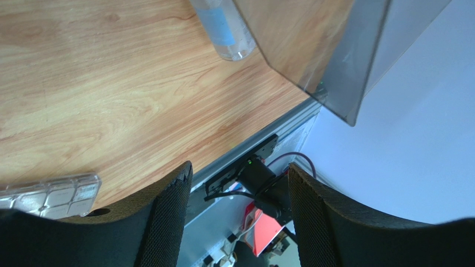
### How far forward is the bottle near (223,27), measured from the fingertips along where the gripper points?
10 cm ahead.

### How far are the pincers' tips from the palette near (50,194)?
About 17 cm straight-line.

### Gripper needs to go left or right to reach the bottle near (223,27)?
Looks like left.

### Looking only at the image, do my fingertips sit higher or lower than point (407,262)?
In the image, the fingertips appear higher than point (407,262).

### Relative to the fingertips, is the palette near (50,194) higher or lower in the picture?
The palette near (50,194) is lower in the picture.

